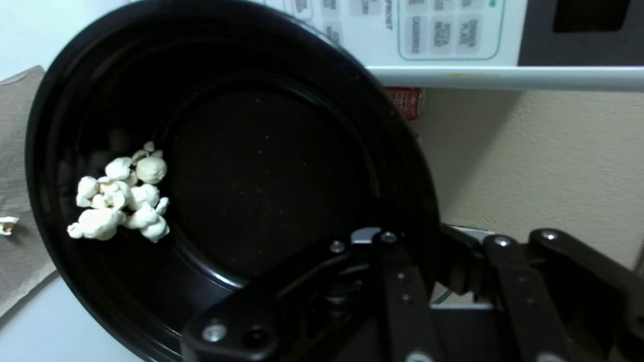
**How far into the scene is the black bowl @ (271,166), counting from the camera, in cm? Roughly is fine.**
approximately 19 centimeters

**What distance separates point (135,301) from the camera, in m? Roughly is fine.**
approximately 0.19 meters

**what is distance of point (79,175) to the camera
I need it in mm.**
approximately 177 millimeters

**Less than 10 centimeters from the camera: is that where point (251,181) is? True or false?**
false

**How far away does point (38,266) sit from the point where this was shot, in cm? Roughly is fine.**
approximately 22 centimeters

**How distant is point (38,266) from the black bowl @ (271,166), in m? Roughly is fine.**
approximately 0.16 meters

